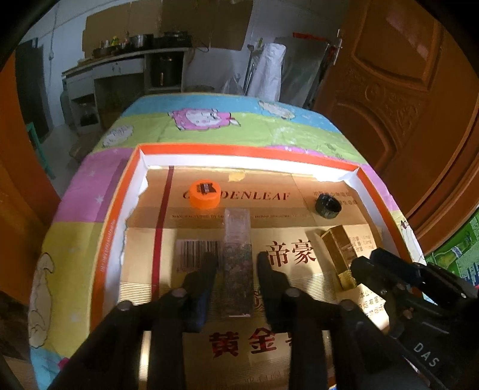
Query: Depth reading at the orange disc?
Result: 17cm from the camera.
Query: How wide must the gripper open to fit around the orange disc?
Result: Something like 3cm.
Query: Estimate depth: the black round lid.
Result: The depth is 18cm.
